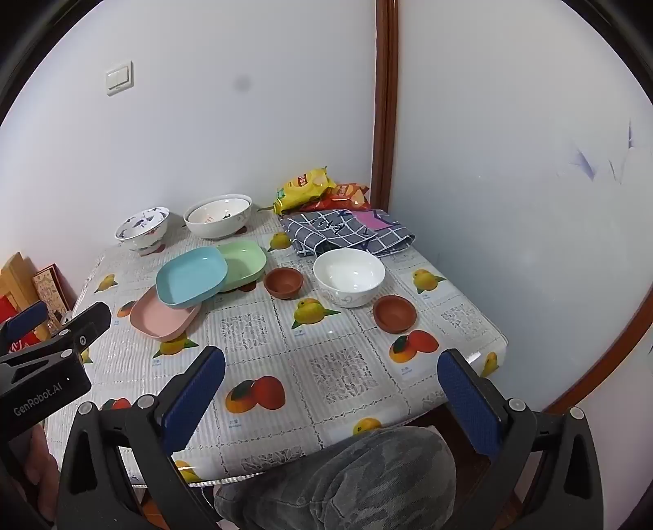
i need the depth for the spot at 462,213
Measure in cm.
Approximately 56.2 centimetres.
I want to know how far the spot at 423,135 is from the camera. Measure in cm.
59.8 centimetres, roughly.
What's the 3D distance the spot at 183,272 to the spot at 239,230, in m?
I'd say 0.244 metres.
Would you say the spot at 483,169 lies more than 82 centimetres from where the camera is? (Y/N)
N
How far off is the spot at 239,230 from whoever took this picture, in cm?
64.5 centimetres, roughly.
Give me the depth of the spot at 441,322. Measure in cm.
The camera is 40.5 centimetres from the spot at 441,322.
